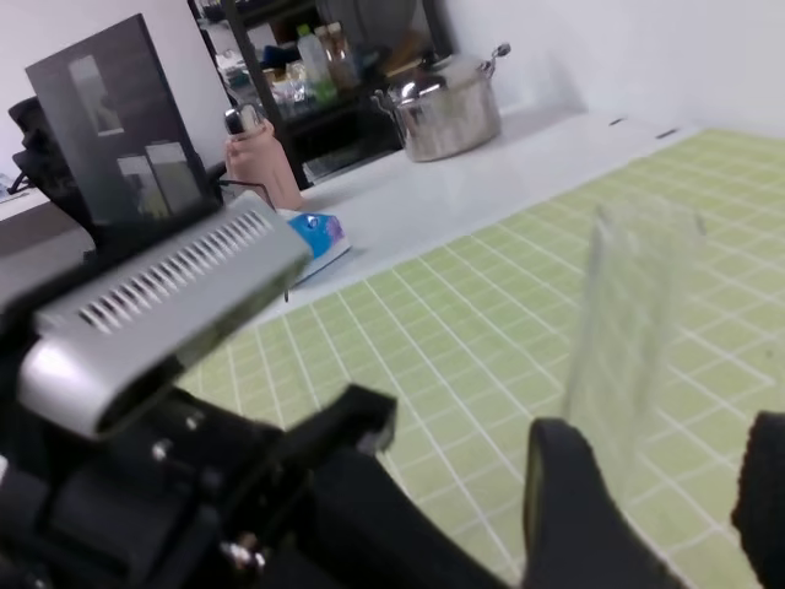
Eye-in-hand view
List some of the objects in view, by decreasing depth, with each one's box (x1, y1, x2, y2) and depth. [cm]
- black office chair: [9, 97, 96, 239], 243.0 cm
- clear plastic bottle: [327, 22, 359, 90], 191.0 cm
- clear plastic bottle: [298, 25, 337, 103], 187.3 cm
- clear plastic bottle: [314, 26, 343, 91], 186.0 cm
- black shelf: [285, 82, 383, 135], 184.4 cm
- pink bottle: [226, 104, 304, 210], 138.0 cm
- stainless steel pot: [374, 43, 510, 162], 135.9 cm
- black computer monitor: [27, 15, 216, 233], 119.4 cm
- green cutting mat: [185, 131, 785, 589], 75.1 cm

